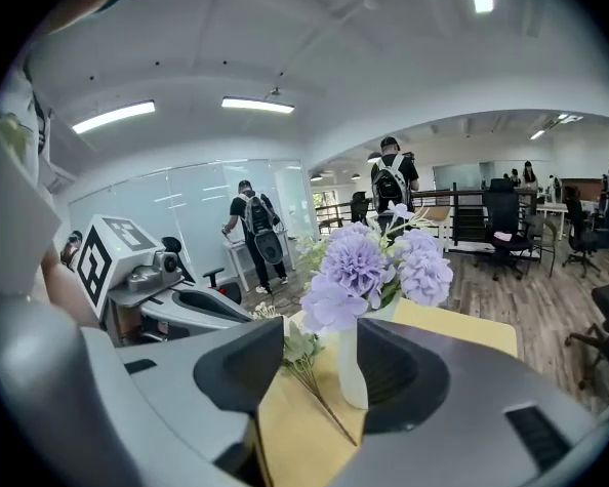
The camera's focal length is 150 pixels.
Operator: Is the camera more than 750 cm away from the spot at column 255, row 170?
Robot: no
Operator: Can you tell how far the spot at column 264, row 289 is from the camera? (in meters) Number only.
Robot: 2.501
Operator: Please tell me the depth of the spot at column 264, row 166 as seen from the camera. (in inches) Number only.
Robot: 142.7
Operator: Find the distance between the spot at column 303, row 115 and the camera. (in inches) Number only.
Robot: 141.9
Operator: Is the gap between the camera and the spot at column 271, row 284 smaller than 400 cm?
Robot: yes
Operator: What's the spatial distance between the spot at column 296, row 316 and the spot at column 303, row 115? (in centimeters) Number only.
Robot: 489.5
